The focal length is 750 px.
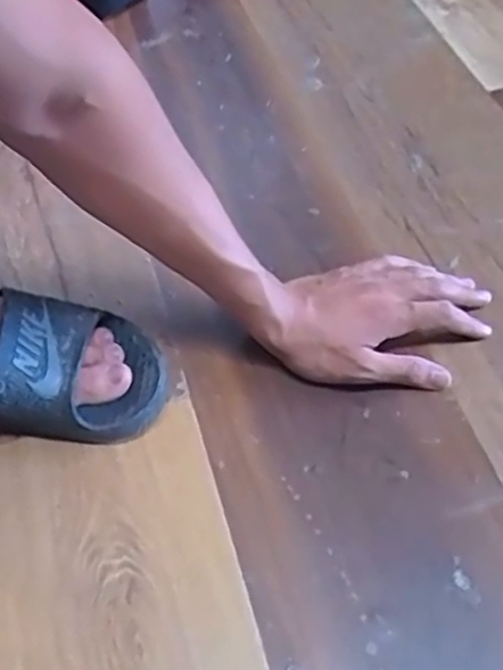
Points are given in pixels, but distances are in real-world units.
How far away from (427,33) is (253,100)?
0.810 ft

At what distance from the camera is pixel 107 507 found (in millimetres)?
546

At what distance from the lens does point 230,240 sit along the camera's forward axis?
1.735 feet

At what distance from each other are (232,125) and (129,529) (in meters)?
0.44

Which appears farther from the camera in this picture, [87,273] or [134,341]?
[87,273]

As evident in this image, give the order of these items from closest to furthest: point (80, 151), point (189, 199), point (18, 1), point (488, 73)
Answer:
point (18, 1)
point (80, 151)
point (189, 199)
point (488, 73)

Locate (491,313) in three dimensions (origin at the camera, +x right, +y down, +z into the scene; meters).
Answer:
(0.200, -0.020, 0.646)

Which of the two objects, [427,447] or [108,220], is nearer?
[108,220]

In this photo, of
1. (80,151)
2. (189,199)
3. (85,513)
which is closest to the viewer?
(80,151)

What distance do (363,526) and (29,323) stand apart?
285 millimetres

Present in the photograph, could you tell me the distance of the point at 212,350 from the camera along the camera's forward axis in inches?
24.65

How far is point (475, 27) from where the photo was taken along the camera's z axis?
901 millimetres

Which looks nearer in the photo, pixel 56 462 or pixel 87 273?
pixel 56 462

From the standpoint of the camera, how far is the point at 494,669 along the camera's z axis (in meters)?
0.50

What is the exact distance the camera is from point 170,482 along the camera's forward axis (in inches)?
22.09

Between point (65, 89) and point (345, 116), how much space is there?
0.48m

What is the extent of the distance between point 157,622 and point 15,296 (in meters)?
0.26

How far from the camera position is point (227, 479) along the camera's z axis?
564 mm

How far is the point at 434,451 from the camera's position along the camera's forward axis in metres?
0.59

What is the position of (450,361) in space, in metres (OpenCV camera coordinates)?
(0.160, 0.020, 0.625)

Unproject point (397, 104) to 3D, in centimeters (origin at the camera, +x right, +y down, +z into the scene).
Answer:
(15.7, -25.1, 80.7)

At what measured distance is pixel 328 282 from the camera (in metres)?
0.62

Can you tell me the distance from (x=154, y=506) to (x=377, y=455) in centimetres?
17.2
